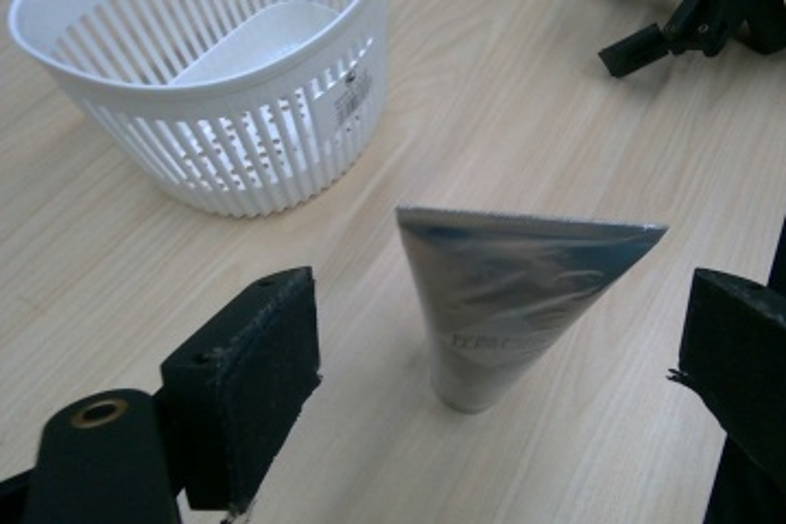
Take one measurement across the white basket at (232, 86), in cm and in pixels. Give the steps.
True size ≈ 13.6 cm
Edge pixels: (81, 108), (380, 108)
Size in pixels = 380 - 81 = 299 px
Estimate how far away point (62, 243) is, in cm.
24.7
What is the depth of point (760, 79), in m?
0.35
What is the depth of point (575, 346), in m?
0.24
